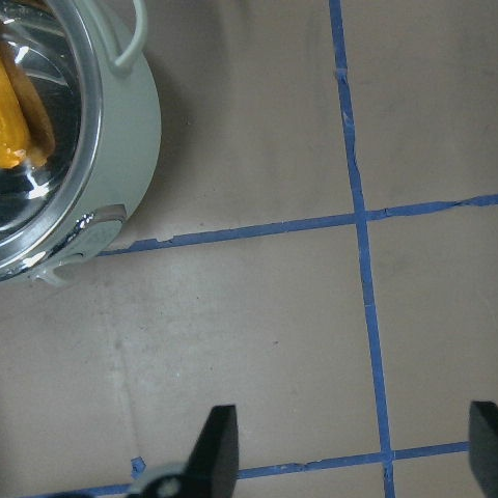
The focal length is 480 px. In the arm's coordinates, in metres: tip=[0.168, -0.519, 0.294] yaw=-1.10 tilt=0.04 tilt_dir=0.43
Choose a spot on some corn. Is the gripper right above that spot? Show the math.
Corn: pixel (5, 134)
Spot straight below the gripper: (329, 294)
Offset right in the image ~ -0.239 m
Offset up in the image ~ 0.136 m
Image right, in the arm's axes = (cos(yaw), sin(yaw)) = (cos(-1.10), sin(-1.10)) = (0.454, -0.891)
Image up, in the arm's axes = (-sin(yaw), cos(yaw)) = (0.891, 0.454)
Move = offset right * image right + offset up * image up = -0.239 * (0.454, -0.891) + 0.136 * (0.891, 0.454) = (0.013, 0.275) m
Goal = tip + move = (0.168, -0.519) + (0.013, 0.275) = (0.181, -0.244) m
Length of the move = sqrt(0.013**2 + 0.275**2) = 0.275 m
Lined up (within 0.02 m)? 0.275 >= 0.02, so no
